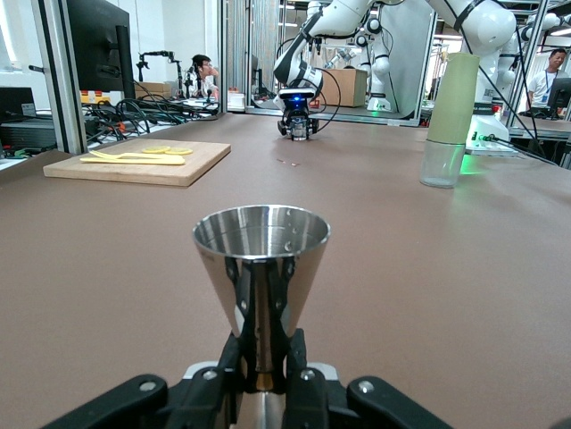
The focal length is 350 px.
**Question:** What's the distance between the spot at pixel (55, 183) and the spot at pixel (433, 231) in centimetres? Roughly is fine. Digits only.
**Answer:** 56

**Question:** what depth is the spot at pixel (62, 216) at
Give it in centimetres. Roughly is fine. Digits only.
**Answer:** 41

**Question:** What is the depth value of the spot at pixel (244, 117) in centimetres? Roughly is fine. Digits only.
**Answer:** 174

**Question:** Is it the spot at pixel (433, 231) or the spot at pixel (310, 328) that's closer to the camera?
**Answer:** spot at pixel (310, 328)

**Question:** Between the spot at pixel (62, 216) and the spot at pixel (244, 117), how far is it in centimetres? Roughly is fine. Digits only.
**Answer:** 143

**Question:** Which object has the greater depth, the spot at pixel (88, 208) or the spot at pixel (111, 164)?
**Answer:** spot at pixel (111, 164)

